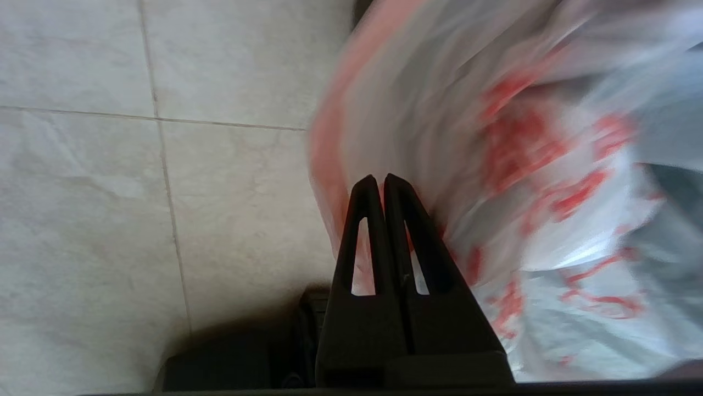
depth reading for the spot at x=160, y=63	30.8 cm
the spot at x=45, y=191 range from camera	37.5 cm
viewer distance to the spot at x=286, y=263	52.9 cm
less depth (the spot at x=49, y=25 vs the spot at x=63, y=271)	the spot at x=49, y=25
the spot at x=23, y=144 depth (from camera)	33.7 cm
